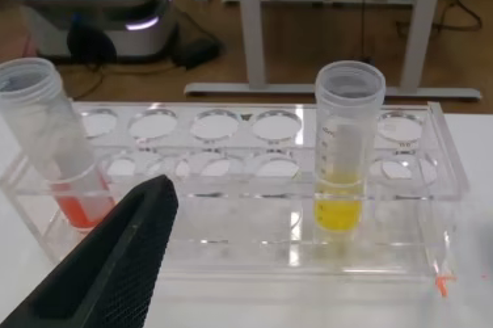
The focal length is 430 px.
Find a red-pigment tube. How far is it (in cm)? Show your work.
Location: (51, 141)
Endpoints: (26, 157), (82, 122)
Span in pixels = √((82 − 26)² + (157 − 122)²) = 66 px
Actual span ≈ 3.2 cm
Depth = focal length × actual span ÷ span in pixels = 430 × 3.2 ÷ 66 = 20.8 cm
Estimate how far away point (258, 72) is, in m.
1.635
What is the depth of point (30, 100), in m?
0.189
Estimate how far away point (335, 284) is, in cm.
26.3
